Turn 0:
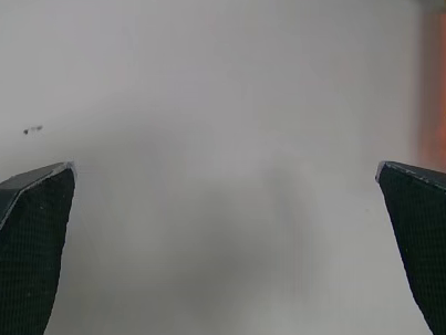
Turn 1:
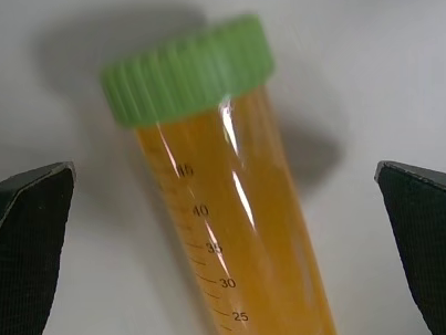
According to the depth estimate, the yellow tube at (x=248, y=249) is 95 mm from the camera.
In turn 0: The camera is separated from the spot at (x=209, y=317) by 150 mm.
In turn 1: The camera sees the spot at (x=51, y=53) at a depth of 99 mm.
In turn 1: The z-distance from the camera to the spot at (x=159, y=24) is 99 mm.
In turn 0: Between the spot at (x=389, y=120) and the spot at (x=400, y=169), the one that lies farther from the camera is the spot at (x=389, y=120).
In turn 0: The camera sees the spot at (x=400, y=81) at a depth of 204 mm.
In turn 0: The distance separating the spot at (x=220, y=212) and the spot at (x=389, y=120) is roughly 85 mm.
